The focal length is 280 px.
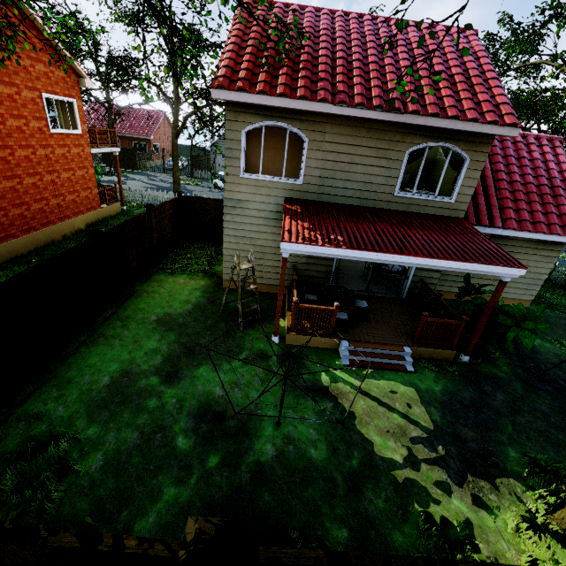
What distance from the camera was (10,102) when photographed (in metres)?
10.1

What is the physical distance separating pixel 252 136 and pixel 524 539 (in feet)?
42.4

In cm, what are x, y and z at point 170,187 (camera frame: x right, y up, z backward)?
(-1127, 950, -2828)

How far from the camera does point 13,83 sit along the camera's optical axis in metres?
10.1

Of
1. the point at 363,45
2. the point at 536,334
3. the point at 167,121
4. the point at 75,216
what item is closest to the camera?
the point at 536,334

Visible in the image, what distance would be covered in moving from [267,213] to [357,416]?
6609 mm

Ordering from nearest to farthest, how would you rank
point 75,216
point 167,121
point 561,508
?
point 561,508 → point 75,216 → point 167,121

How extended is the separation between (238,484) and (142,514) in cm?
147

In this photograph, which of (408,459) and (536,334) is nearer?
(408,459)

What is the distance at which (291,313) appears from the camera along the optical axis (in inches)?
345

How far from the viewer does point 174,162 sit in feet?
71.6

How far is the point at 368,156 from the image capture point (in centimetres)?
871

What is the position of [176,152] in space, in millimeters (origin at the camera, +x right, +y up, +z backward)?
(-8120, 9939, -21562)

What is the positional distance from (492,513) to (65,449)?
7484 millimetres

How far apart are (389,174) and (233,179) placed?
16.3 feet

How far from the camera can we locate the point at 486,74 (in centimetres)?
888

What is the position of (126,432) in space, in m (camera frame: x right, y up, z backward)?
(-2.98, -2.85, -5.41)

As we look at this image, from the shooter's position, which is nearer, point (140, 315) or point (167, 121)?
point (140, 315)

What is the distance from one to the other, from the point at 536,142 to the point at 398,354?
1135 cm

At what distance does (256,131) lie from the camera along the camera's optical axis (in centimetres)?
1112

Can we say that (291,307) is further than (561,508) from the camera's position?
Yes

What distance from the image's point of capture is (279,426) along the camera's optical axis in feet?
19.1

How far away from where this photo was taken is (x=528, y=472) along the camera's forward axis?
5.57 metres
